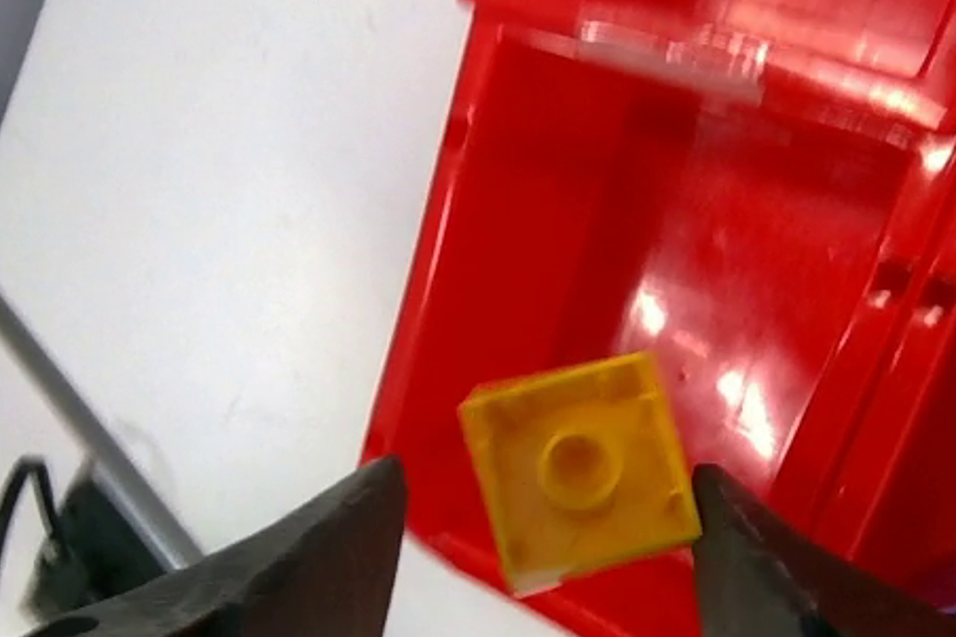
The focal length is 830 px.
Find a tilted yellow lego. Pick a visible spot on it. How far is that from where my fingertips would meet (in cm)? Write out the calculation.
Where the fingertips would meet: at (543, 482), depth ≈ 14.9 cm
Tilted yellow lego: at (578, 470), depth ≈ 13.3 cm
Ahead = object depth - fingertip depth = 13.3 - 14.9 = -1.6 cm
Right of the fingertips ≈ 0.6 cm
Down from the fingertips ≈ -0.4 cm
Distance = √(ahead² + right² + down²) = √((-1.6)² + 0.6² + (-0.4)²) = 1.8 cm
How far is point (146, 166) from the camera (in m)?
0.376
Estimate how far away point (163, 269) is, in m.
0.380
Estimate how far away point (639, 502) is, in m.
0.131
